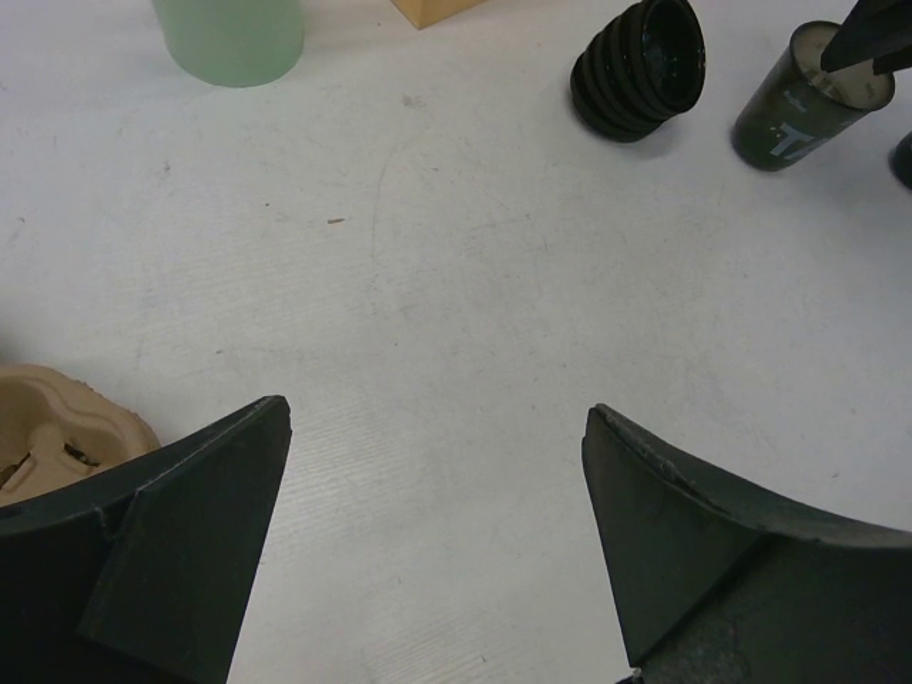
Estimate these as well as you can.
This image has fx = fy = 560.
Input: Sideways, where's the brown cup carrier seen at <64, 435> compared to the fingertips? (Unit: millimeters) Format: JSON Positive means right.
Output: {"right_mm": -203}
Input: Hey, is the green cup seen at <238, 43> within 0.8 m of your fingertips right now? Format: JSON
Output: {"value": true}
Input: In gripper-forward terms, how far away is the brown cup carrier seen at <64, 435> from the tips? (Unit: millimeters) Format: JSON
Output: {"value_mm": 66}
